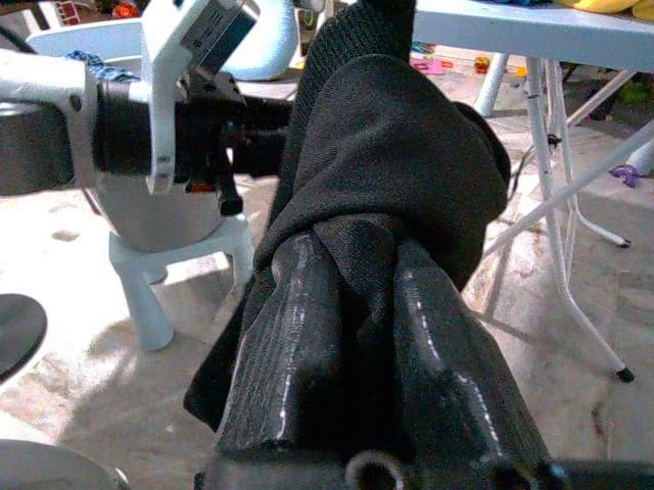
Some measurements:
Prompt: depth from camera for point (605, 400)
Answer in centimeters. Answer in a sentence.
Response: The camera sees point (605, 400) at a depth of 88.8 centimeters.

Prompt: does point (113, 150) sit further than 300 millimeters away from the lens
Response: No.

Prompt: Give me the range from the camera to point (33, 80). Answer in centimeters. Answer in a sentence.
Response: Point (33, 80) has a depth from the camera of 19.1 centimeters.

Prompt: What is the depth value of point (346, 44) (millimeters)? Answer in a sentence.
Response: The depth of point (346, 44) is 125 millimeters.

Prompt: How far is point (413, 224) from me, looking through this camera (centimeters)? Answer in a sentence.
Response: The z-distance from the camera to point (413, 224) is 9.3 centimeters.

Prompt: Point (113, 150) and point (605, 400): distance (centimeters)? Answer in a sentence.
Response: distance from point (113, 150) to point (605, 400) is roughly 104.7 centimeters

